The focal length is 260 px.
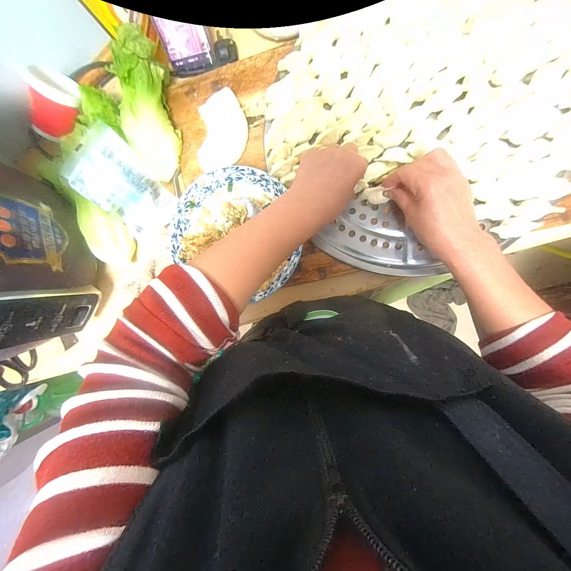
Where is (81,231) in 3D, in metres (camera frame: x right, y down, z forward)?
(-0.327, -0.086, 0.417)

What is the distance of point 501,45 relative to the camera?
344 mm

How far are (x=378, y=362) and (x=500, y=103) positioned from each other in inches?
15.97

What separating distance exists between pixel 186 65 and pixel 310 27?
0.21 metres

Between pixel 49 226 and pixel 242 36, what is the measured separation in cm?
42.1

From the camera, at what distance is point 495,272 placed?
276 millimetres

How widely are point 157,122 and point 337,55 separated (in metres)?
0.28

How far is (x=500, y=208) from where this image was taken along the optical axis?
1.144 ft

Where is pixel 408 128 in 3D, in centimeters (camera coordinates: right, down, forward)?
(17.1, -21.8, 36.1)

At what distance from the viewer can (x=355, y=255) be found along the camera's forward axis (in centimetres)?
39.0

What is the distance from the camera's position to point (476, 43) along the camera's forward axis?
34.8cm

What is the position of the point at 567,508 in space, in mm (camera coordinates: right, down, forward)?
(128, 102, 118)

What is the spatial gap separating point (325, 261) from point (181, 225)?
23.1 cm

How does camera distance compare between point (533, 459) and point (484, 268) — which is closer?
point (533, 459)

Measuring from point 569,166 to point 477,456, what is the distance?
1.378ft

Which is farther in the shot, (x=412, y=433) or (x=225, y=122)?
(x=225, y=122)

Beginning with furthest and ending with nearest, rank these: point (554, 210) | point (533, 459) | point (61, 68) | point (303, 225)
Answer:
point (61, 68) → point (554, 210) → point (303, 225) → point (533, 459)

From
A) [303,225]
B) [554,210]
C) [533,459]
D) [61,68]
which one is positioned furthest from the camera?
[61,68]

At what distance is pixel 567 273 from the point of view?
1203 millimetres

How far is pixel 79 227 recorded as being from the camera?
416 millimetres

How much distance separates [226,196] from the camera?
0.41 m

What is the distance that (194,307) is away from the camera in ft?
0.69

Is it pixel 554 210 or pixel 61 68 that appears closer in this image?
pixel 554 210
